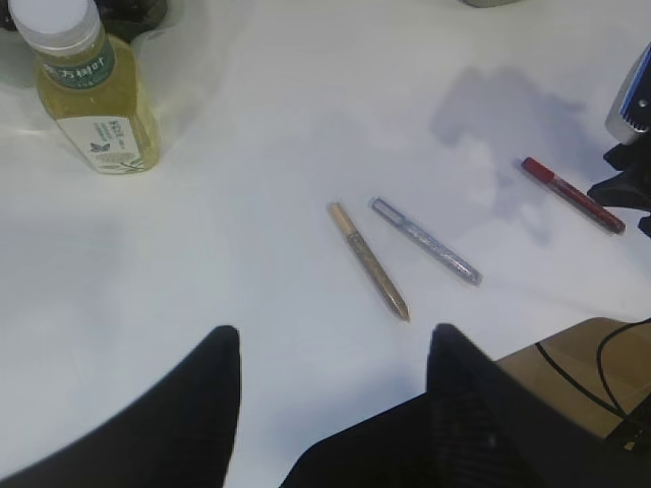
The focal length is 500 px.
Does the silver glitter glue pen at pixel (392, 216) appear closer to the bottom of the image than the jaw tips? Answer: No.
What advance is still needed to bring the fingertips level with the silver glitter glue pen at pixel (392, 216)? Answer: 0.351 metres.
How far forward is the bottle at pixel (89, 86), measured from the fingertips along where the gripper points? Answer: 0.211 metres.
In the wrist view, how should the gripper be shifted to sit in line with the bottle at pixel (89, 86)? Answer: 0.146 metres to the left, 0.043 metres up.
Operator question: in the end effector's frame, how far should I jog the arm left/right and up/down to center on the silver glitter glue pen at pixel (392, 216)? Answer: 0.059 metres to the right, 0.089 metres down.
